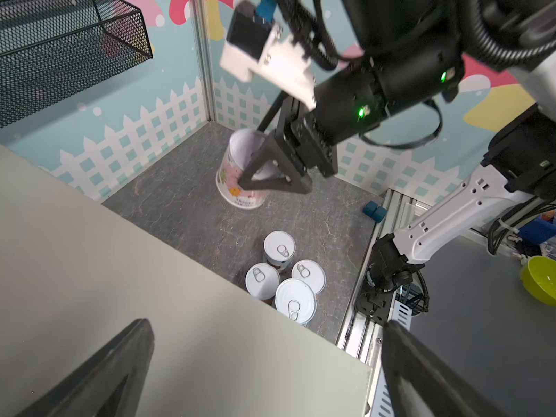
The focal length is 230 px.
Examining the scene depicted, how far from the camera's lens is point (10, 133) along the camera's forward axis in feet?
1.469

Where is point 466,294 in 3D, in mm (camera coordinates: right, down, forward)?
(453, 193, 597)

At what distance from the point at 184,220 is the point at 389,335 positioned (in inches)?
24.78

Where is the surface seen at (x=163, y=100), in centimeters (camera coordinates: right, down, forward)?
(-37.8, -33.0, 73.3)

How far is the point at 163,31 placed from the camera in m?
0.641

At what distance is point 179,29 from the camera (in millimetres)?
679

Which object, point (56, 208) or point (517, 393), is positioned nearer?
point (56, 208)

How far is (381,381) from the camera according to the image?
479mm

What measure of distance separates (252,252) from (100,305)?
0.436m

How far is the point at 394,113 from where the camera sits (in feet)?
0.653

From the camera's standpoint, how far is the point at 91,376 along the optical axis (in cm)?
6.4

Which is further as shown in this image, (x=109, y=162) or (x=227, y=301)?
(x=109, y=162)

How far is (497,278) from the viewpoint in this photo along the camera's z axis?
0.630 meters

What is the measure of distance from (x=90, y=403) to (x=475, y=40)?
9.98 inches

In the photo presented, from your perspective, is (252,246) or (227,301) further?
(252,246)

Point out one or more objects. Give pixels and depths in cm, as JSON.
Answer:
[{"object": "pink-labelled can", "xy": [232, 171], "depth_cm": 25.9}]

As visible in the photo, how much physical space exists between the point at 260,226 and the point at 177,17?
62.7 centimetres

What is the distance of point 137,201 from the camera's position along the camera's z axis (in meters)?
0.663
